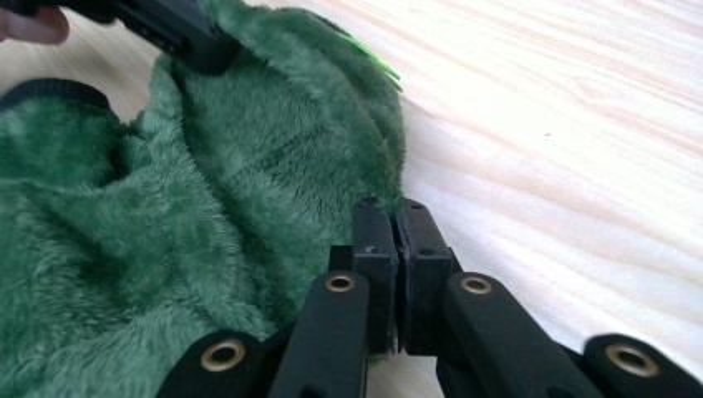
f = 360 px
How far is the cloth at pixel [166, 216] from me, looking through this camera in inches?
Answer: 4.2
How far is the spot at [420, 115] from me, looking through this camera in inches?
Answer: 6.5
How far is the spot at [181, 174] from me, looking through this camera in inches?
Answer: 4.5
